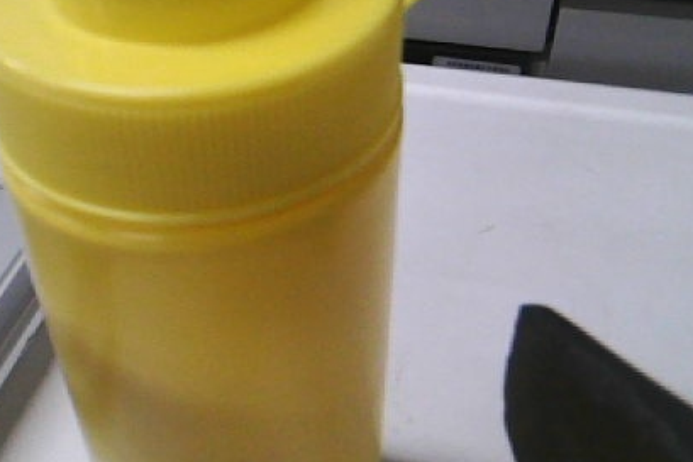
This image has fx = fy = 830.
> Work out whether, in its camera frame, the gripper shifts up or down to point straight at the bottle @ (188,38).
up
> Where along the depth axis is the bottle @ (188,38), counting from the camera?
around 9.9 cm
